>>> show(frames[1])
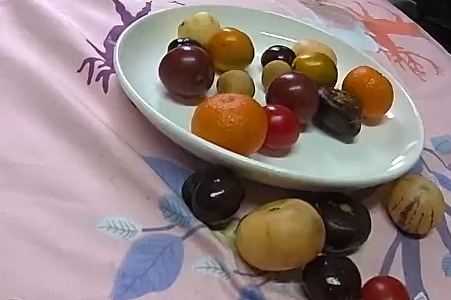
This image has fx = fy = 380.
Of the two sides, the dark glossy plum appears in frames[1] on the right.
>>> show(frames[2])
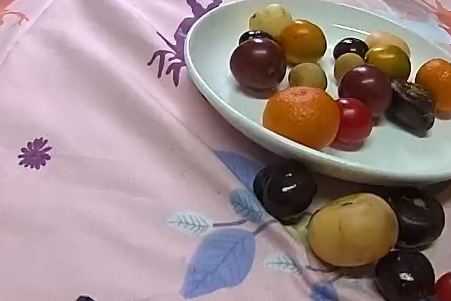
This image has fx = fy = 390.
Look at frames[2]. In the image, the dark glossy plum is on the right.
